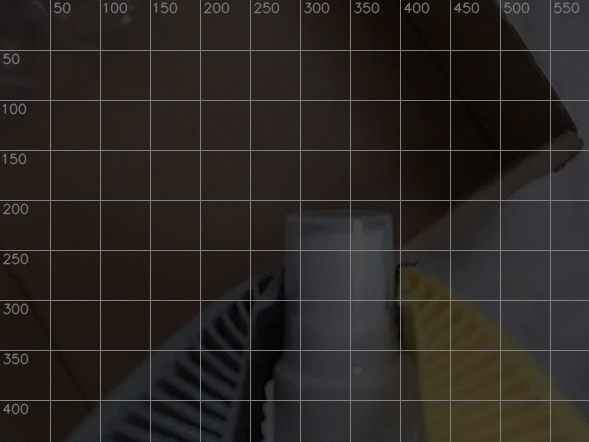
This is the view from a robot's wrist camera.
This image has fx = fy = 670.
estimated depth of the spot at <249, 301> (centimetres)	12.3
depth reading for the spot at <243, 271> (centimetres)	19.9
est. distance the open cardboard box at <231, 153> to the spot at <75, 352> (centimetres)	7.1
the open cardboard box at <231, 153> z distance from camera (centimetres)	20.2
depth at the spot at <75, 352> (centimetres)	19.6
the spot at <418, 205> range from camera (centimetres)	20.2
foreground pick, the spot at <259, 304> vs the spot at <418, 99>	spot at <259, 304>
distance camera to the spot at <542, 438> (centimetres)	8.8
